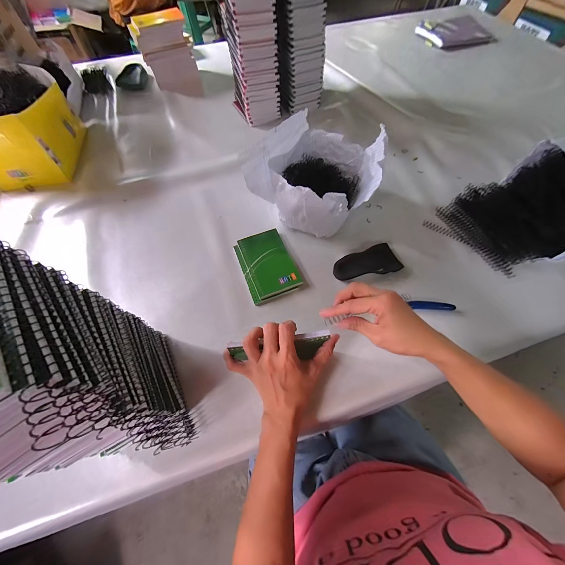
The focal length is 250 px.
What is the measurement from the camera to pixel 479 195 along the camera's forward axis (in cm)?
50.0

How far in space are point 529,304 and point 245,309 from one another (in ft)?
1.521

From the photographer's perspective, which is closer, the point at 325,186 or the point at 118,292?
the point at 118,292

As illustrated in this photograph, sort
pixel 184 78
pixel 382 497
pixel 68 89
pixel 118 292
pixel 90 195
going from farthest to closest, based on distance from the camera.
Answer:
pixel 184 78 > pixel 68 89 > pixel 90 195 > pixel 118 292 > pixel 382 497

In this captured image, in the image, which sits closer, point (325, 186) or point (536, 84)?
point (325, 186)

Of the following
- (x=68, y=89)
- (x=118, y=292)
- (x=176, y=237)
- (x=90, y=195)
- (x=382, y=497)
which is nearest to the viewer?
(x=382, y=497)

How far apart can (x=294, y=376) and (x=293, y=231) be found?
0.952ft

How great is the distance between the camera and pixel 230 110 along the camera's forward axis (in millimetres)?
712

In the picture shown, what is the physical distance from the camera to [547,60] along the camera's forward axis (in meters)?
0.774

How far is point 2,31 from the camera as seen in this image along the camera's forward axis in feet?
2.104

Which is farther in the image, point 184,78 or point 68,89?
point 184,78

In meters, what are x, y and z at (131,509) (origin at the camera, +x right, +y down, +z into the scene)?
(-0.527, 0.793, 0.888)

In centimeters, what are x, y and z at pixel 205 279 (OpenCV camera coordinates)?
(-13.9, -0.6, 45.8)

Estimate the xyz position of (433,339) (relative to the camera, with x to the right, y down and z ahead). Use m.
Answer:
(0.170, 0.064, 0.287)

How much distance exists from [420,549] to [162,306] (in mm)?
433

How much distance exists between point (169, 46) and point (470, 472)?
66.71 inches

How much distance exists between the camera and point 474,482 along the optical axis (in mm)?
916

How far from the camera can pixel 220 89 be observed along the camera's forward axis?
30.62 inches

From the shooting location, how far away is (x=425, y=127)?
60.4 cm

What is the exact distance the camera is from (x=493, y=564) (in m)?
0.188

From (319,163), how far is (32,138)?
1.844ft

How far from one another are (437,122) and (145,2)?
5.418 feet

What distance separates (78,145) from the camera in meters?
0.609
